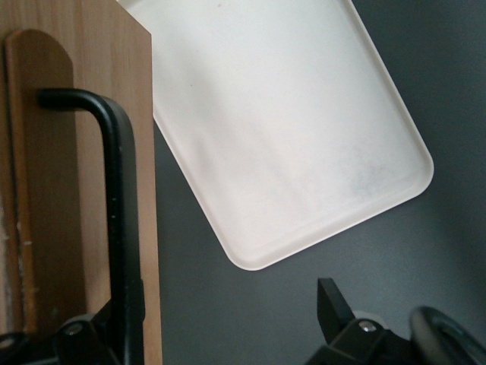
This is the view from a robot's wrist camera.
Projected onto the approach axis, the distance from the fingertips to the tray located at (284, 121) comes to 8.5 inches.
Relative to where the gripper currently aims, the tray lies 2.1 inches right and 4.0 inches up.
